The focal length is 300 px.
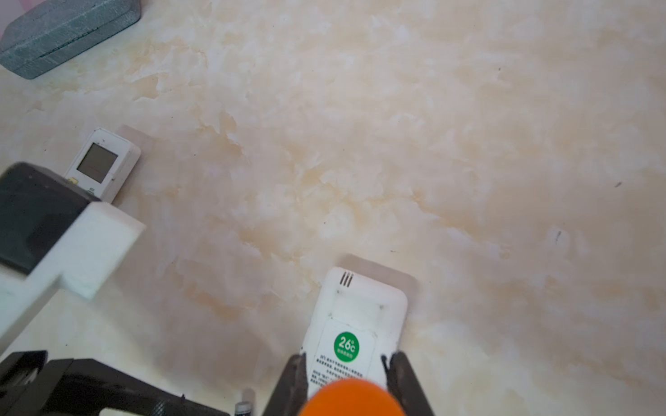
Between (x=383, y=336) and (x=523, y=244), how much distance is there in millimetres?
101

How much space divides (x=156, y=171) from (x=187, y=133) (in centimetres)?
4.2

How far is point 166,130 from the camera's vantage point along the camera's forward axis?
0.947 ft

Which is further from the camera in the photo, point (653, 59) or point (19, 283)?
point (653, 59)

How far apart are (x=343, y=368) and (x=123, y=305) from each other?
0.184m

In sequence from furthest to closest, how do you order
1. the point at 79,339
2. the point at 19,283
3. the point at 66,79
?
the point at 66,79 > the point at 79,339 > the point at 19,283

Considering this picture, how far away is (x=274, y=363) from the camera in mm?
202

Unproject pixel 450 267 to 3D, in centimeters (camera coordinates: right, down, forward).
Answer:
(7.5, 3.5, 19.0)

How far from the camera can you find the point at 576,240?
0.578ft

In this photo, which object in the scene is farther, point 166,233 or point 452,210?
point 166,233

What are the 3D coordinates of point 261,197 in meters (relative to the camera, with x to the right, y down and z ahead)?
(-0.056, -0.008, 0.241)

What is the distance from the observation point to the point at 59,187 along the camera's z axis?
114 mm

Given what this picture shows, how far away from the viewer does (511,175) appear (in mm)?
196

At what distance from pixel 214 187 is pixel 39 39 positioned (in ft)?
0.908

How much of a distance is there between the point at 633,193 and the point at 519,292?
0.294 ft

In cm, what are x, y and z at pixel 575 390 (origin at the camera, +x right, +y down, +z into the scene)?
(12.8, 9.0, 15.8)

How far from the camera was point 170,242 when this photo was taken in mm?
251

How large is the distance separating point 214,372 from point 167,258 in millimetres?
91

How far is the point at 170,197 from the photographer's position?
0.867 ft

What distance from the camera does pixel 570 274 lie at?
0.172 m

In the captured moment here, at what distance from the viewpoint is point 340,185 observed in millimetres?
226

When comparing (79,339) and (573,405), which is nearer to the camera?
(573,405)

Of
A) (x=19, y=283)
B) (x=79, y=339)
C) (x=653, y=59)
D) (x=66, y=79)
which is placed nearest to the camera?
(x=19, y=283)
